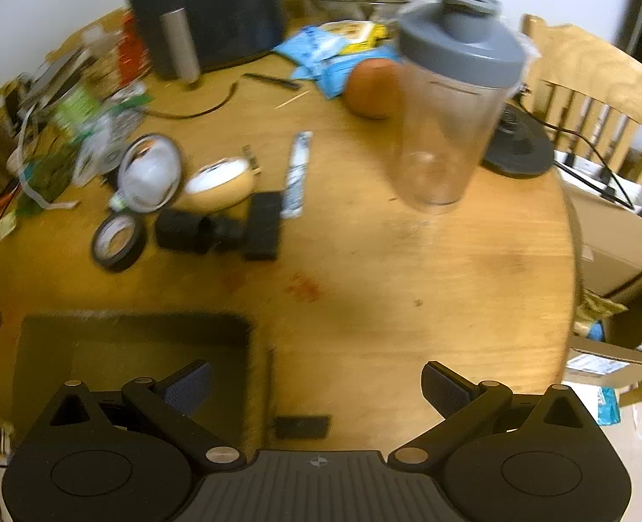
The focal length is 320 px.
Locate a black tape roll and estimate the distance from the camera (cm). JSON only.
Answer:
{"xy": [117, 242], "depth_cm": 31.5}

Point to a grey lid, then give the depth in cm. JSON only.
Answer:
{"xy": [460, 55], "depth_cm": 14.4}

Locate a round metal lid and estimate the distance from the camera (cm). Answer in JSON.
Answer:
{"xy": [150, 173], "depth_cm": 29.7}

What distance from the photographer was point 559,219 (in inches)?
11.20

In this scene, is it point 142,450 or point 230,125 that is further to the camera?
point 230,125

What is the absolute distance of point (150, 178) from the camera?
29.8 centimetres

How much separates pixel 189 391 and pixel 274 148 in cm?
31.1

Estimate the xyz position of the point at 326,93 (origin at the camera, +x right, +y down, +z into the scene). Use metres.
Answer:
(0.007, -0.228, 0.396)

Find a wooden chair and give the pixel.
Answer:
(592, 98)

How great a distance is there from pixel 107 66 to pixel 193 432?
85.1 cm

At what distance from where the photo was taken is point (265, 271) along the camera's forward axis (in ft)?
0.918

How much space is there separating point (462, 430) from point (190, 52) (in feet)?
1.733

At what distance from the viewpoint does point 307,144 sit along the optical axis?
1.120 feet

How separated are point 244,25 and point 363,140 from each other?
0.310 meters

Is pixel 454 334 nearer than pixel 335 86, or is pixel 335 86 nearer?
pixel 454 334

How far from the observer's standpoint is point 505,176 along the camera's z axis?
0.315 m

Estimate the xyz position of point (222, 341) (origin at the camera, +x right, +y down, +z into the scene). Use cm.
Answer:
(-7.6, 6.1, 23.4)

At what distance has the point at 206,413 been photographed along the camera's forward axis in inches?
8.64

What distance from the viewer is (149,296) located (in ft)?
0.914

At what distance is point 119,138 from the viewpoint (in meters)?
0.407

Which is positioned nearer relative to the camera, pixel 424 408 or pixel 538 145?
pixel 424 408
